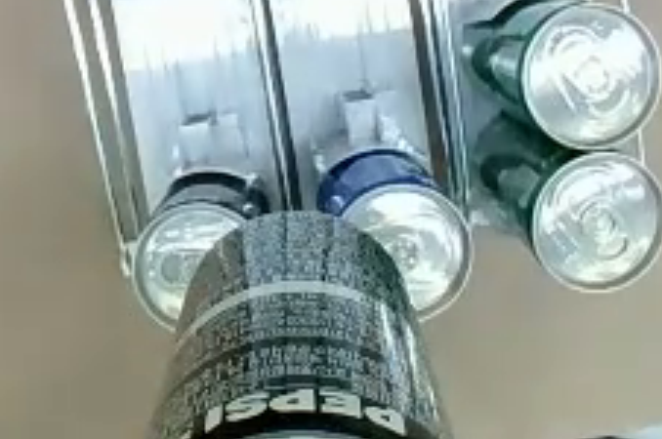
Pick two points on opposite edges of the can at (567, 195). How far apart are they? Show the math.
Real span ≈ 4.5 cm
Opposite edges: (545, 269), (581, 152)
Span in pixels = √((581 − 545)² + (269 − 152)²) = 122 px
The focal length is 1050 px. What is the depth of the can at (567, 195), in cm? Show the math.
Depth = focal length × real span ÷ span in pixels = 1050 × 4.5 ÷ 122 = 38.7 cm
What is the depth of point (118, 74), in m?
0.501
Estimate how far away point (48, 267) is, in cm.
52.9
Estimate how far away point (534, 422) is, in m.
0.543
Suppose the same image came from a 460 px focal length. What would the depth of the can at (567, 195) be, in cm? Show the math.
Depth = focal length × real span ÷ span in pixels = 460 × 4.5 ÷ 122 = 17.0 cm
